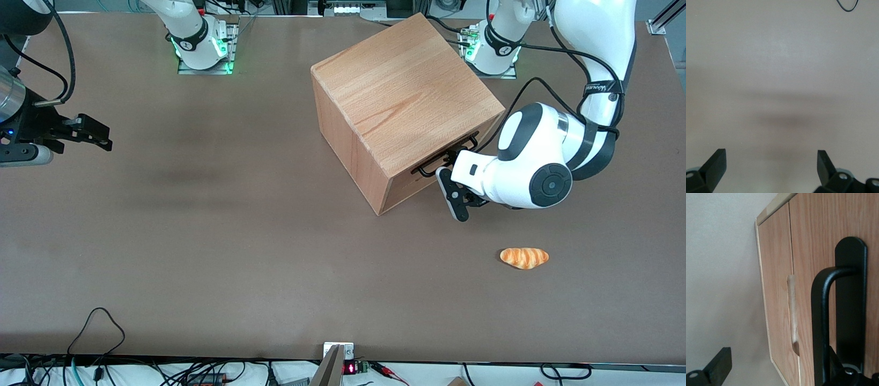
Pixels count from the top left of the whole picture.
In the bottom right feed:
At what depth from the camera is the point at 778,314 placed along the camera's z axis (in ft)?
0.958

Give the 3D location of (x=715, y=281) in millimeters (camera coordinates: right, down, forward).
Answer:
(-133, -16, 317)

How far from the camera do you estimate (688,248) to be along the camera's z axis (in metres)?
0.291

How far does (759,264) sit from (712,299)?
0.120 m

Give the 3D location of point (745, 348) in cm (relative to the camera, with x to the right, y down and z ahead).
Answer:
(-8.6, 13.7, 36.2)

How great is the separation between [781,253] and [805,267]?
0.065 meters

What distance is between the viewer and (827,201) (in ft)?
0.440

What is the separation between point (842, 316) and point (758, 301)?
24.9 centimetres

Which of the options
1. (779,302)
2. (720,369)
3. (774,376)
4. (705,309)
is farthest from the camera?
(774,376)

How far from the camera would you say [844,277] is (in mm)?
124

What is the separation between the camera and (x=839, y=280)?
0.128 meters

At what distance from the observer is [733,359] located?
0.355 metres

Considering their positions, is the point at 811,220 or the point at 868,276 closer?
the point at 868,276

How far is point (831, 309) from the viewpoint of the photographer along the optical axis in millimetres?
145

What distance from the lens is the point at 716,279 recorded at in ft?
1.039

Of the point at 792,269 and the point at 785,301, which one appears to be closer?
the point at 792,269

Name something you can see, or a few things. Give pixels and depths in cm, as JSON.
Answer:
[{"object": "handle", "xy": [825, 325], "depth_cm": 10.7}]

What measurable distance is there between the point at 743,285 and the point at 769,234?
0.125m
